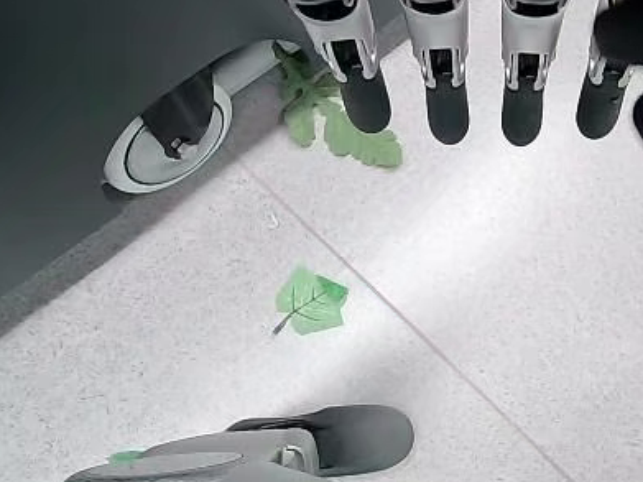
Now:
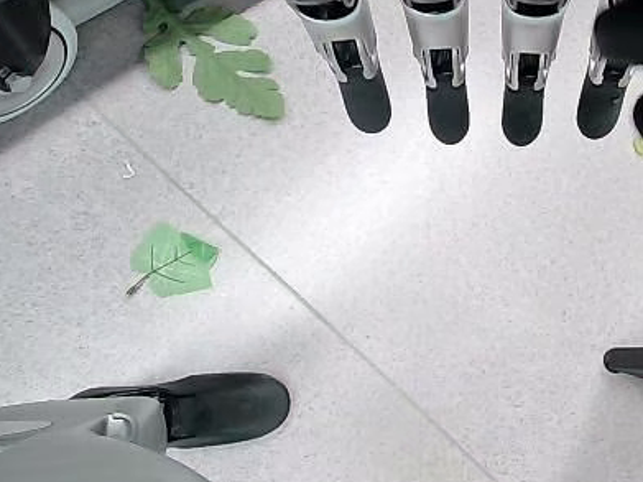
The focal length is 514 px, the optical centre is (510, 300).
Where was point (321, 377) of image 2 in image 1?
[440, 411]
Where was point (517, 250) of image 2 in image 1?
[626, 281]
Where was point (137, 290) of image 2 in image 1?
[281, 328]
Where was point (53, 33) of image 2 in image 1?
[215, 107]
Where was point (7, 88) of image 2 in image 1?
[178, 155]
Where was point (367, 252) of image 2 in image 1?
[480, 287]
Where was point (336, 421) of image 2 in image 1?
[455, 455]
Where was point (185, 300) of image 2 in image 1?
[320, 337]
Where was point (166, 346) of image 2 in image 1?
[305, 380]
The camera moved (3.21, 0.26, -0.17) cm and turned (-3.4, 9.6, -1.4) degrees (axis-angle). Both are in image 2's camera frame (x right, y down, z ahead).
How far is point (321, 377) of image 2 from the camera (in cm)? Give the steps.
Same point in image 1: (440, 411)
Lens distortion: small
Corrected for the turn = (440, 411) rotated by (3.4, -9.6, 1.4) degrees = (348, 380)
Parallax in x = 348 − 321 = 27 px
Pixels from centre = 348 − 510 = -162 px
Depth = (focal length × move right − pixels from centre × move ahead) / parallax = (514 × 3.21 − (-162) × (-0.17)) / 27 = (1649.94 − 27.54) / 27 = 1622.4 / 27 = 60.1 cm
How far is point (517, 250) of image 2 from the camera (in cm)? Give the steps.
Same point in image 1: (626, 281)
Lens distortion: small
Corrected for the turn = (626, 281) rotated by (3.4, -9.6, 1.4) degrees = (539, 253)
Parallax in x = 539 − 517 = 22 px
Pixels from centre = 539 − 510 = 29 px
Depth = (focal length × move right − pixels from centre × move ahead) / parallax = (514 × 3.21 − 29 × (-0.17)) / 22 = (1649.94 − (-4.93)) / 22 = 1654.87 / 22 = 75.2 cm
